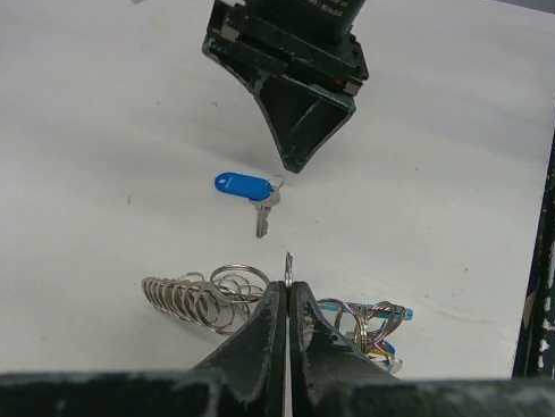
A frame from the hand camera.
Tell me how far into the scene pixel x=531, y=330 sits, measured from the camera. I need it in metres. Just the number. 0.287
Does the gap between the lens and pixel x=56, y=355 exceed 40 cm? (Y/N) N.
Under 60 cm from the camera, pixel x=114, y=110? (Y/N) Y.
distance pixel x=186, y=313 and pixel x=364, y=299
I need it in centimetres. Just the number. 12.1
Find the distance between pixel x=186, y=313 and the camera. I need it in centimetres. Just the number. 28.6
